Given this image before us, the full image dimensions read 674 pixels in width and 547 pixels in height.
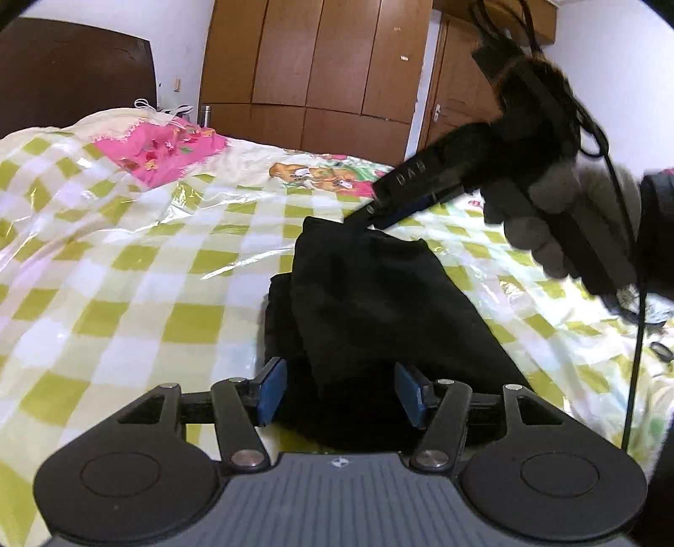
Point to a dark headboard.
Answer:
(72,72)

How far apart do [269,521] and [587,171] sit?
209mm

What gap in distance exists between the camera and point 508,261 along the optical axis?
1.753 ft

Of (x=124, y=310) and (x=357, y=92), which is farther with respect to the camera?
(x=357, y=92)

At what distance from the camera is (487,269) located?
48.0 centimetres

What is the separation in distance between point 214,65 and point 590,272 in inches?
102.50

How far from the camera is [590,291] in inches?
6.18

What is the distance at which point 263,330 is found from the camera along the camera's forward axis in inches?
11.30

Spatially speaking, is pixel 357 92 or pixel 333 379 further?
pixel 357 92

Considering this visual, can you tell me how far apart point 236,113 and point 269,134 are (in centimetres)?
31.8

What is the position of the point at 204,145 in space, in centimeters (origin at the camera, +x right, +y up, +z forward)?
(-50.8, 55.0, 101.2)

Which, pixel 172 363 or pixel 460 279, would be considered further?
pixel 460 279

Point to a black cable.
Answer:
(640, 337)

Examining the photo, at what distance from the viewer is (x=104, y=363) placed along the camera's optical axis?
21.3 centimetres

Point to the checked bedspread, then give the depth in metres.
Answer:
(139, 295), 0.293 metres

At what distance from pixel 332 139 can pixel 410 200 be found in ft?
7.482

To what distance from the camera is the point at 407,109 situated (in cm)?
209.9

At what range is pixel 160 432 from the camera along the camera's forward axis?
61 millimetres

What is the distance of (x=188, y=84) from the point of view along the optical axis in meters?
1.672

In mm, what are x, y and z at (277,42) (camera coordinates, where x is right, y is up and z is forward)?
(-453, 1831, 1736)
